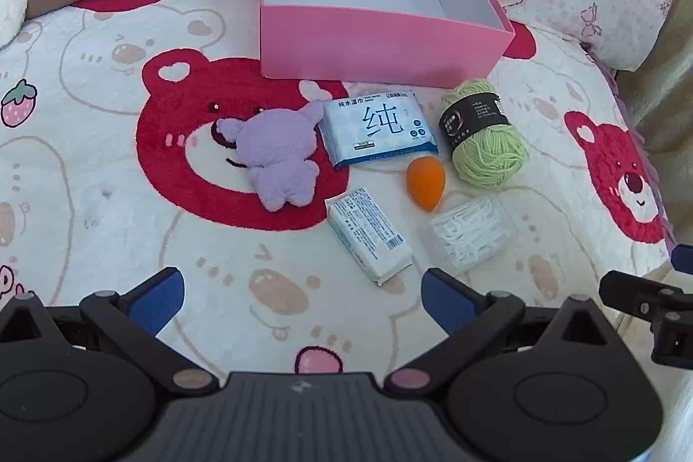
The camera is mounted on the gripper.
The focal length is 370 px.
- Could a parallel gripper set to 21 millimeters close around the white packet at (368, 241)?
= no
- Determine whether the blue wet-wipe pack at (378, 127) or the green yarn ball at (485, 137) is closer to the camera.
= green yarn ball
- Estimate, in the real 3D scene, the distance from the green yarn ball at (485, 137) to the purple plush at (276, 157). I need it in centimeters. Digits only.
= 20.6
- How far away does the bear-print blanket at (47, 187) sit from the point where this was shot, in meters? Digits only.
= 0.331
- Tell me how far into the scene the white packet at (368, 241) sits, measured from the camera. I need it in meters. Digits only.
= 0.320
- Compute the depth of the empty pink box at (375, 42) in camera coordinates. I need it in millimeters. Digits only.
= 367
